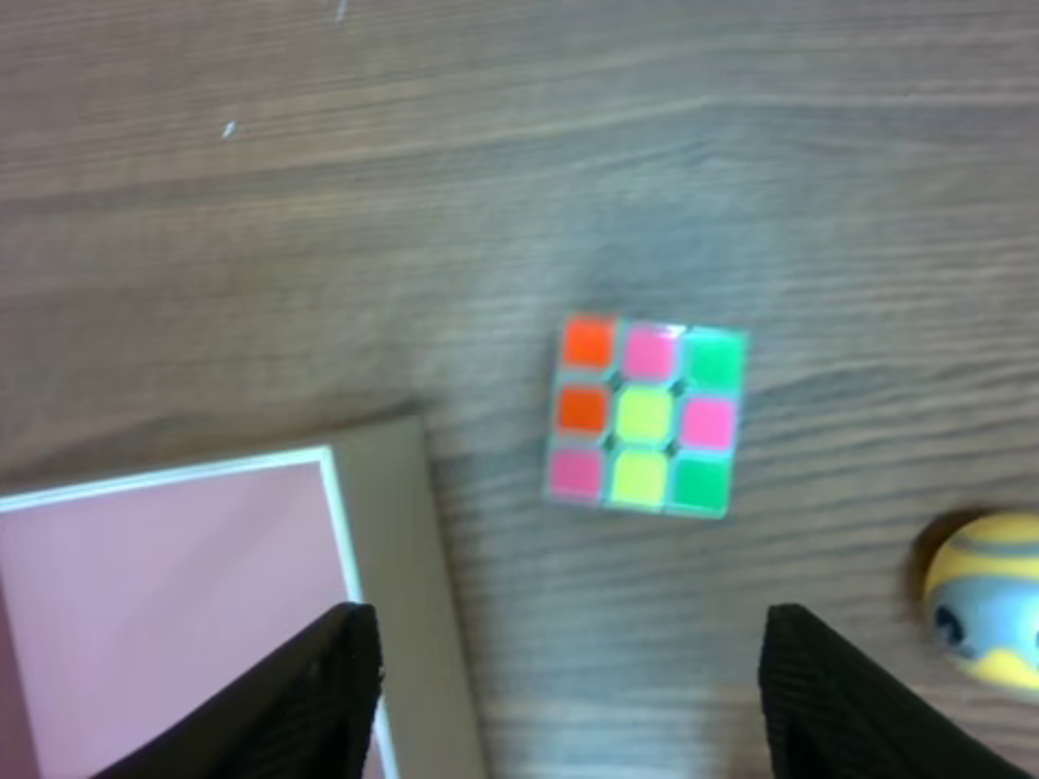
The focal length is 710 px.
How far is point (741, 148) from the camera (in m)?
0.258
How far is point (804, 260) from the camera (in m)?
0.259
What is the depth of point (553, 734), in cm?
27.5
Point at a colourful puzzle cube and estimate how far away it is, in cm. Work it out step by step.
Pixel: (646, 381)
Edge pixels: (552, 406), (737, 426)
Apparent span = sqrt((737 - 552)^2 + (426 - 406)^2) = 186 px
Real span: about 5.5 cm
Depth = focal length * real span / apparent span = 710 * 5.5 / 186 = 21.0 cm
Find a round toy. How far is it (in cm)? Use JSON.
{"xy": [1031, 604], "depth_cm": 20.7}
